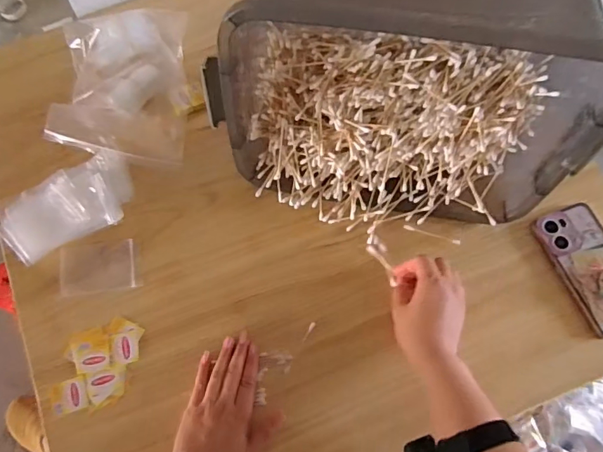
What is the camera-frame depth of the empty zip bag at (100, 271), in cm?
57.8
